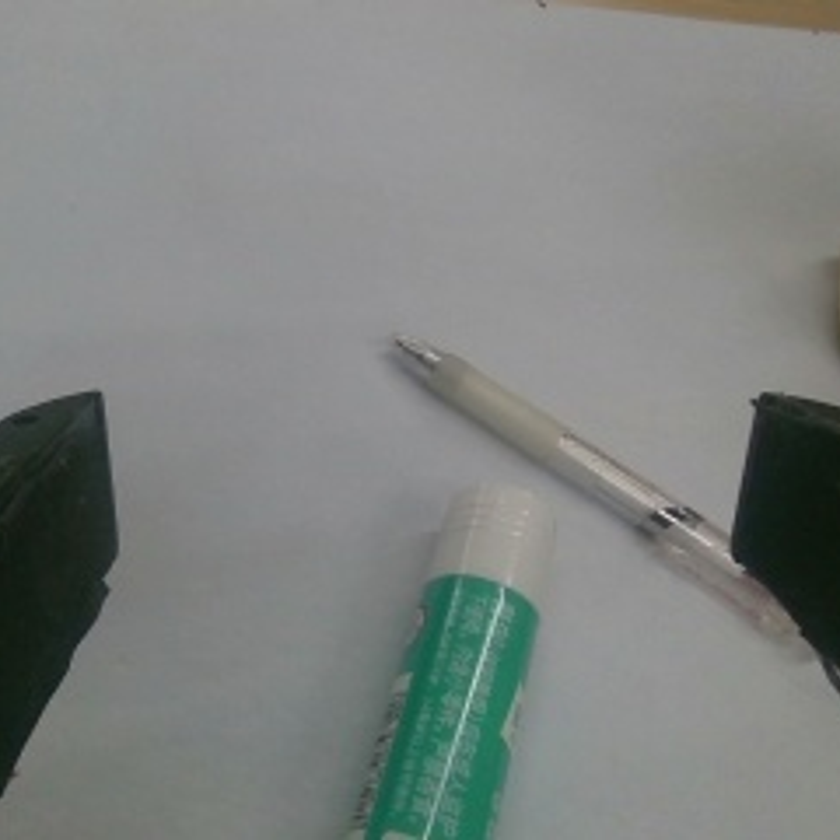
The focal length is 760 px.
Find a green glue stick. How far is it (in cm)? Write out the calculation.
Location: (442, 757)
Opposite edges: (406, 655), (523, 690)
Span in the image = √((523 - 406)² + (690 - 655)²) = 122 px
True span ≈ 2.3 cm
Depth = focal length × true span / span in the image = 760 × 2.3 / 122 = 14.3 cm
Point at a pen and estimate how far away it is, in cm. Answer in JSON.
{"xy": [509, 414], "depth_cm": 20.5}
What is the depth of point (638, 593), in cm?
19.1
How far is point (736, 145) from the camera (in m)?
0.343
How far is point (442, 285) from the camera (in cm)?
23.8
